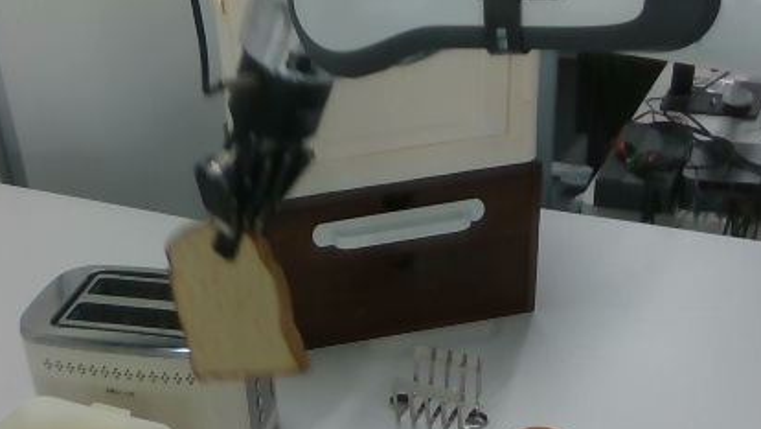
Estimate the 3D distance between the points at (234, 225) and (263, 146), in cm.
7.8
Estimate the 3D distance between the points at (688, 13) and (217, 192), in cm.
38.4
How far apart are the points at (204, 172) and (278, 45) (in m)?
0.12
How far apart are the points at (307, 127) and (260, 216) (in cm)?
10.4
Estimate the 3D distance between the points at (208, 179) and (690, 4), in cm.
38.9
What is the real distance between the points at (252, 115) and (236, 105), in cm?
1.8
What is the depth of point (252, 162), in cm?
88.3
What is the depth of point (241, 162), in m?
0.87
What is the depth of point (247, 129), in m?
0.86
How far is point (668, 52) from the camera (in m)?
0.62
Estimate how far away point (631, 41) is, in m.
0.61
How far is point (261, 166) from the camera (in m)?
0.89
